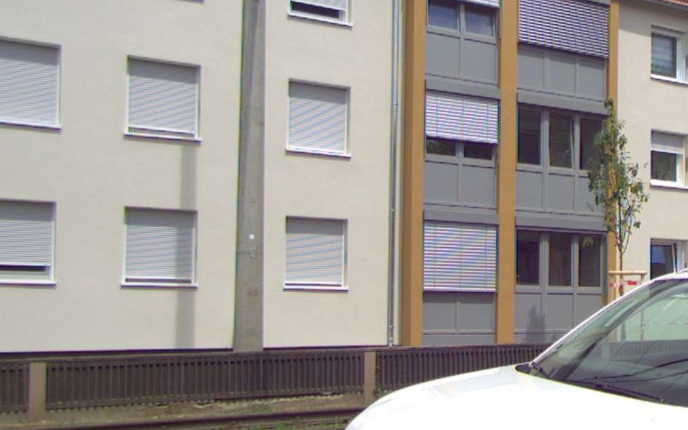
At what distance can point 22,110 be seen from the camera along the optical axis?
51.4 feet

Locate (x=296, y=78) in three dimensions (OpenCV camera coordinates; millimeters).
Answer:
(-882, -2638, 17276)

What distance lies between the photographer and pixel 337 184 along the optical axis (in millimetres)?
17238

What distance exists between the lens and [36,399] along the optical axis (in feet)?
32.6

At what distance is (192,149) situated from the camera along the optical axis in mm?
16368

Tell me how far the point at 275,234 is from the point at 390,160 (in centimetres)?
288

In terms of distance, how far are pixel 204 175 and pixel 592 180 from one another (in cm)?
762

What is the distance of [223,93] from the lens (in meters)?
16.6

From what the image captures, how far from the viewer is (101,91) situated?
1593cm

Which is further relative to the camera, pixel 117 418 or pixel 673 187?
pixel 673 187

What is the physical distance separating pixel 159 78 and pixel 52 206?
2969 mm

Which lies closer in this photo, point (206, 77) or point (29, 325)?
point (29, 325)

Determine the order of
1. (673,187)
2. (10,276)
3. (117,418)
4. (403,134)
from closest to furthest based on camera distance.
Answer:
(117,418) → (10,276) → (403,134) → (673,187)

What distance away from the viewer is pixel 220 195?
16.5m

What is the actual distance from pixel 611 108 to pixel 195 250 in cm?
859

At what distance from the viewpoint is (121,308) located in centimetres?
1571

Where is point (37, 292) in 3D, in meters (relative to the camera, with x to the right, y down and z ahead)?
(-5.18, 1.32, 15.34)

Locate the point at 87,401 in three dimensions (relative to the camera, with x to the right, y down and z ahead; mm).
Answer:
(-2925, 2100, 10152)

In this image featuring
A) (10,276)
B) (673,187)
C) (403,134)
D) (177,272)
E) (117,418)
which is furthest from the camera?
(673,187)

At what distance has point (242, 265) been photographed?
12782 mm

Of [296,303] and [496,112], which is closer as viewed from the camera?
[296,303]

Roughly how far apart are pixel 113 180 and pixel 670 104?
526 inches

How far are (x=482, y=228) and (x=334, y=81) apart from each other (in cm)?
428
